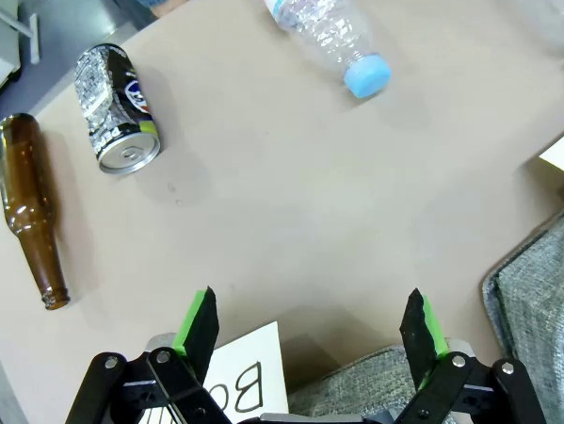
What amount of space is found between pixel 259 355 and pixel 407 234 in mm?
131

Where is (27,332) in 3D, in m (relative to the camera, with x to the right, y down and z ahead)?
(-0.273, 0.127, 0.278)

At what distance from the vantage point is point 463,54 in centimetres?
23.7

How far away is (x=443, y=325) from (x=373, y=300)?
58mm

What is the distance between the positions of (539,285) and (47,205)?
1.247 feet

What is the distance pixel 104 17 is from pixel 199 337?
5.664 feet

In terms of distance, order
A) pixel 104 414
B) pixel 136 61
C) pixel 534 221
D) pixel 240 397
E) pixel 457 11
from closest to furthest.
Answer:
pixel 104 414 < pixel 240 397 < pixel 534 221 < pixel 457 11 < pixel 136 61

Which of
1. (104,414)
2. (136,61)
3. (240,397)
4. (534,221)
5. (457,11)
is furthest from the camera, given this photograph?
(136,61)

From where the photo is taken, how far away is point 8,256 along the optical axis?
29.1 centimetres

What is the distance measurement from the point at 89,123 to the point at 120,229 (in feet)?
0.301

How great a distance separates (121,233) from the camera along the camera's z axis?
267mm

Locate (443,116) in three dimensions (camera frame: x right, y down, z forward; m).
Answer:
(0.124, -0.074, 0.235)

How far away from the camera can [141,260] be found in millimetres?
262

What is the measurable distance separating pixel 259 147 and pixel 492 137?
0.184 meters

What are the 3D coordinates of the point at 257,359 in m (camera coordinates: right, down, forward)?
(-0.015, 0.091, 0.198)

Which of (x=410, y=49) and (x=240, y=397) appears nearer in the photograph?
(x=240, y=397)

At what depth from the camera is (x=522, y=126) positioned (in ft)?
0.734

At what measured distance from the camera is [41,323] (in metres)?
0.275

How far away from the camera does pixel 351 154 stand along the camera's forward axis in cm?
24.4

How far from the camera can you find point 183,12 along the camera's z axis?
0.934 ft

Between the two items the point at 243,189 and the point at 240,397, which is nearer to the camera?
the point at 240,397

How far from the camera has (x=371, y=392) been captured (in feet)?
0.526

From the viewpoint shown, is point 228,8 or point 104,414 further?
point 228,8
